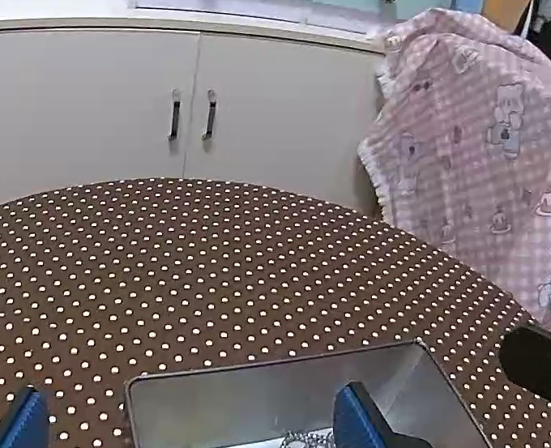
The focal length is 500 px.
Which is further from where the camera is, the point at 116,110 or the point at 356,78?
the point at 356,78

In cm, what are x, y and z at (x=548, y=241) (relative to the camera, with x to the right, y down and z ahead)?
(44.8, 2.0, 73.2)

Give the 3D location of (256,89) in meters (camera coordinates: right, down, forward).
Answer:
(-0.032, -0.261, 0.951)

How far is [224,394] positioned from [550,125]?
0.75 meters

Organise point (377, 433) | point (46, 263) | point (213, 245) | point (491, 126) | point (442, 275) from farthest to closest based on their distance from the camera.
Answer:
point (491, 126) > point (442, 275) > point (213, 245) > point (46, 263) > point (377, 433)

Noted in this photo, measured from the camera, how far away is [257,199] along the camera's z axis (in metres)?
0.44

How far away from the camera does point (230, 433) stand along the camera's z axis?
220 millimetres

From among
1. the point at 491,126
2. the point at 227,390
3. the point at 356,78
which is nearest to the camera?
the point at 227,390

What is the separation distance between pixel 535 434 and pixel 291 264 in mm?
216

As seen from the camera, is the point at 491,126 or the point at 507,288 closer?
the point at 507,288

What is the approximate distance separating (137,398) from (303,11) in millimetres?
980

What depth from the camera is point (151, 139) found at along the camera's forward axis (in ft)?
3.03

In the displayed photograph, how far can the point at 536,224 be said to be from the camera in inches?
29.20

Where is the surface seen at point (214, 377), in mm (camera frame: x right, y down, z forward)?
(-23, 60, 189)

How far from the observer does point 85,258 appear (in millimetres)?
329

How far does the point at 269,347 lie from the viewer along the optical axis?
0.975ft

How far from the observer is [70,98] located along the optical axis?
82.2 cm

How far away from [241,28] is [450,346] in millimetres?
722

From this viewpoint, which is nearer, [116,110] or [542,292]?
[542,292]

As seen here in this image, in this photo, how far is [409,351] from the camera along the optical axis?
22.9 centimetres

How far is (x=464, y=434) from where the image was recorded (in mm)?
195

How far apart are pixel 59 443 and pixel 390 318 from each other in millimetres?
234

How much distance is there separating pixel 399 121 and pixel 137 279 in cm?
85.3
